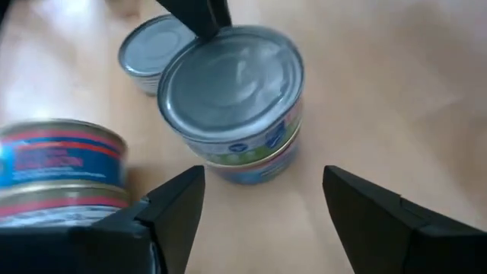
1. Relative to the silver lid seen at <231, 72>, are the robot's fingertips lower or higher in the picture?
Lower.
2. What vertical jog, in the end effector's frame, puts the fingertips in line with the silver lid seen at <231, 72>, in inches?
1.6 inches up.
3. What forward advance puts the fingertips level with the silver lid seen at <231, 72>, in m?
0.056 metres.
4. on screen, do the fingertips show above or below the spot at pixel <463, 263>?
Above.
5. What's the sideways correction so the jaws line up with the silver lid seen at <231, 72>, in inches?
0.6 inches left.
